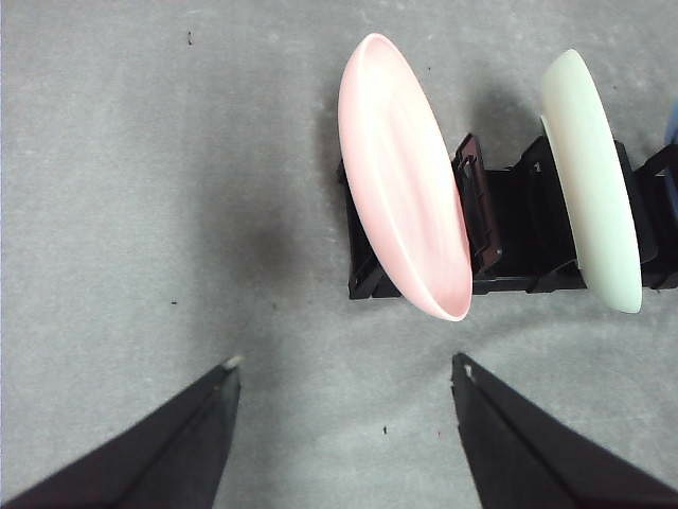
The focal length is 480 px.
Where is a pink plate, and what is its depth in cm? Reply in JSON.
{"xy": [394, 153], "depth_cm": 35.3}
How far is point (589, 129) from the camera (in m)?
0.293
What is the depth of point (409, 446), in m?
0.359
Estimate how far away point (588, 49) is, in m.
0.568
